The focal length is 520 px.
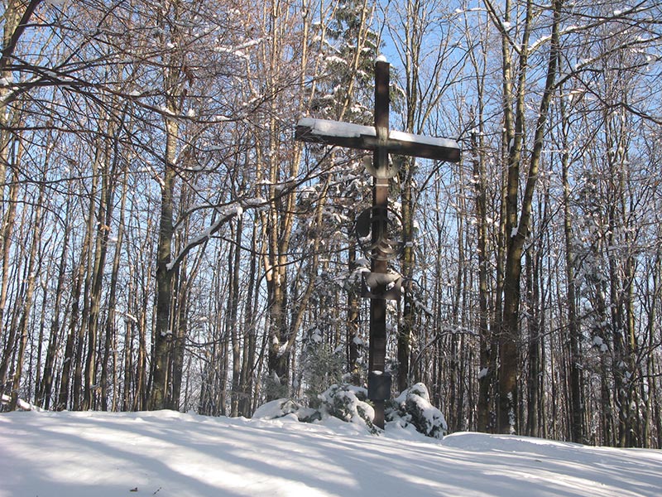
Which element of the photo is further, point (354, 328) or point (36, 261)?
point (36, 261)

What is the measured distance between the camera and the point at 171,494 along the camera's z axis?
213 centimetres

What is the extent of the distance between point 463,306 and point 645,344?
559 centimetres

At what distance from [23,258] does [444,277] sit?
53.1ft

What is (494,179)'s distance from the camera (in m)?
16.1

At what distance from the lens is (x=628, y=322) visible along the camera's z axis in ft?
46.4

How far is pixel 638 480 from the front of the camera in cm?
319

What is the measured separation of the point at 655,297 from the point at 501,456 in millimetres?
13636

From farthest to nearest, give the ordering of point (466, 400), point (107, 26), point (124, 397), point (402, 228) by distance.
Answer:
1. point (466, 400)
2. point (124, 397)
3. point (402, 228)
4. point (107, 26)

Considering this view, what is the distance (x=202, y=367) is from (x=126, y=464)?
2430cm

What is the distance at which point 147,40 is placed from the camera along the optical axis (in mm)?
4273

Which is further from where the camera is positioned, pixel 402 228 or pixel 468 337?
pixel 468 337

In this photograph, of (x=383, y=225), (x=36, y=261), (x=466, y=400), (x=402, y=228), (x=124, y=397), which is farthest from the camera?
(x=466, y=400)

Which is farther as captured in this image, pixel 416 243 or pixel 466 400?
pixel 466 400

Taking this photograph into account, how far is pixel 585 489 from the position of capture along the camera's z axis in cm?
265

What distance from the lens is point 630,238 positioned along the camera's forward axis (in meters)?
13.4

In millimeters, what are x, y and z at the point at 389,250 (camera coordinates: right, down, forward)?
(589, 21, 5203)

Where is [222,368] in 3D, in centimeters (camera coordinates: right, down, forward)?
(-483, 530, 2286)

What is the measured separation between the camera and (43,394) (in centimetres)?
1819

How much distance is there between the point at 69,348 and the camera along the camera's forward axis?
15.8 m

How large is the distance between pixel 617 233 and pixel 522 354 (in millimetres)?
7766

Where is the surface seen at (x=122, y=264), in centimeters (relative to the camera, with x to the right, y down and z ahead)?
(-844, 65, 2091)

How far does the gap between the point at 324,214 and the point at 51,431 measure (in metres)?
10.1
